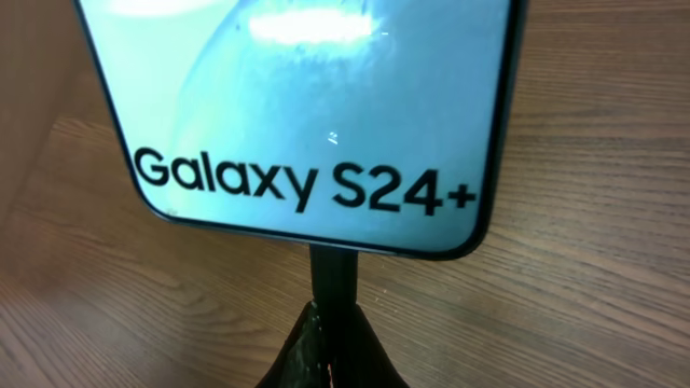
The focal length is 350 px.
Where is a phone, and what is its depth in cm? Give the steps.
Position in the image: (309, 111)
Endpoints: (116, 129), (504, 129)
Size in pixels = 504 − 116 = 388 px
Real size ≈ 7.4 cm
Depth = focal length × real size ÷ size in pixels = 350 × 7.4 ÷ 388 = 6.7 cm
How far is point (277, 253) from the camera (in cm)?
37.8
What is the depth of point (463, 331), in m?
0.286
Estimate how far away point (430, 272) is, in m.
0.309
